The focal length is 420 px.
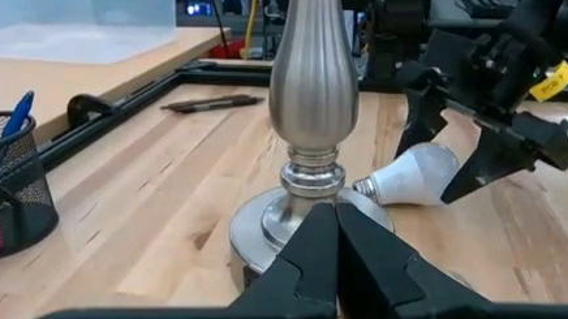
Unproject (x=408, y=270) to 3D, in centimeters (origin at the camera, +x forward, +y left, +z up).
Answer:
(7.0, -2.1, -1.9)

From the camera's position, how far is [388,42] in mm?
675

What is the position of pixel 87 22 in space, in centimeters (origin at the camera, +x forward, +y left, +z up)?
(82.8, 38.2, 26.7)

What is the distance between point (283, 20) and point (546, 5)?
90.6cm

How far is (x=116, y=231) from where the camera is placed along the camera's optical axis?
15.02 inches

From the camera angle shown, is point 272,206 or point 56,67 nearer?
point 272,206

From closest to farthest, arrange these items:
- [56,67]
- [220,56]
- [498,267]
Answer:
[498,267] < [56,67] < [220,56]

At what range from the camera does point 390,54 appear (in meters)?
0.685

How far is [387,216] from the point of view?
0.327 metres

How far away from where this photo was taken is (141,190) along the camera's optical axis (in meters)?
0.442

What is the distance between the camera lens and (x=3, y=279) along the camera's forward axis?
329mm

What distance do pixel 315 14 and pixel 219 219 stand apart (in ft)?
0.725

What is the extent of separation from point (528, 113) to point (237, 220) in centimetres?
23.9

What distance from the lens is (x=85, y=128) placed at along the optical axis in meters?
0.560

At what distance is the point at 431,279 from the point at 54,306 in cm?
31.2

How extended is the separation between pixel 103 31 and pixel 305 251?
886mm

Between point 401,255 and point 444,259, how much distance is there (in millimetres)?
286

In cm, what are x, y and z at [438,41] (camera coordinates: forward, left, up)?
(34.5, -12.8, 9.8)

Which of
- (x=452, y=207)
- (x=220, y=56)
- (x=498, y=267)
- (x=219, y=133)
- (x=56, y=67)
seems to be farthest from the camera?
(x=220, y=56)

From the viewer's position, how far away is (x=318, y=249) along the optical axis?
0.261ft

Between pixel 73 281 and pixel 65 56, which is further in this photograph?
pixel 65 56

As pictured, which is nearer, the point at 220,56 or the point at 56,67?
the point at 56,67

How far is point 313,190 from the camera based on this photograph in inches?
11.15
